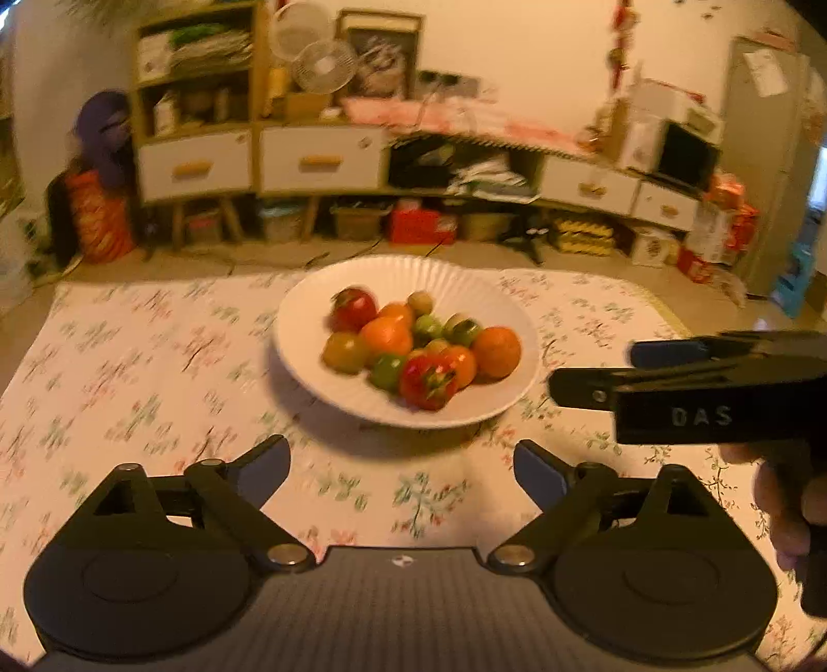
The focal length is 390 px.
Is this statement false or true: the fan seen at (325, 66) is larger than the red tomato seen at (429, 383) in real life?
true
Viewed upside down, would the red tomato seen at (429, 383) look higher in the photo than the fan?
yes
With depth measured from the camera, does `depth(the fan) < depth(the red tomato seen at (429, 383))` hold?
no
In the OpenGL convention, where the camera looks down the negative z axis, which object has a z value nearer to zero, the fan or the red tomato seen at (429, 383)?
the red tomato
